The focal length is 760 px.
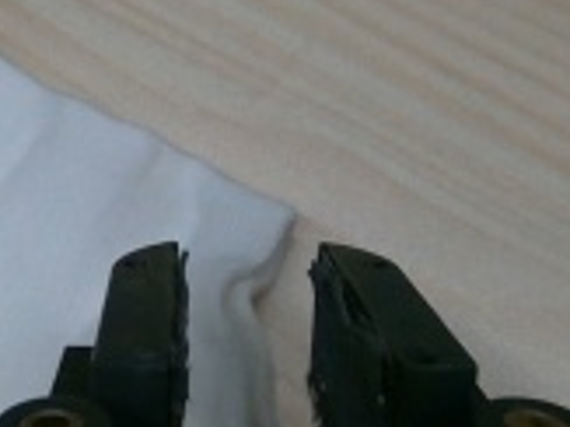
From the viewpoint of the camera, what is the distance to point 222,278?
5.48 inches

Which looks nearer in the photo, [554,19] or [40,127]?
[40,127]

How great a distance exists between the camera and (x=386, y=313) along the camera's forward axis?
8.4 cm

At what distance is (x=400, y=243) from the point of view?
15.4cm

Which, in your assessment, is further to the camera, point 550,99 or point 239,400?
point 550,99

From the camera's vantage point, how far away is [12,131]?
156mm

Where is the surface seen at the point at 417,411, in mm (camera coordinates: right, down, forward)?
(12, 19, 74)

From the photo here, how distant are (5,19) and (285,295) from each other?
89 mm

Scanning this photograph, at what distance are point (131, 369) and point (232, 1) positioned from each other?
0.392 ft

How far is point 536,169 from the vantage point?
163 mm

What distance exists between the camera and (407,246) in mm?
154

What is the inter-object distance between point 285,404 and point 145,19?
3.52 inches

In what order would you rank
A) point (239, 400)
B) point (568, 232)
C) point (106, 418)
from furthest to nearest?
point (568, 232) > point (239, 400) > point (106, 418)

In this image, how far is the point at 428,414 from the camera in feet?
0.24

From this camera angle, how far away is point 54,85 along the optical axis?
0.16 m

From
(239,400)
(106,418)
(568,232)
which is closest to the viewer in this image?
(106,418)

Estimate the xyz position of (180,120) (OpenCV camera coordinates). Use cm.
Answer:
(-2.3, -1.9, 16.1)

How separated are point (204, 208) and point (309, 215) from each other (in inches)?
0.85

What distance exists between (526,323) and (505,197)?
0.03m

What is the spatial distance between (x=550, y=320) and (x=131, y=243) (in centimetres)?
8.1

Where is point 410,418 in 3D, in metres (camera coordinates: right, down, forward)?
(0.012, 0.020, 0.074)

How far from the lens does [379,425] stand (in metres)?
0.08
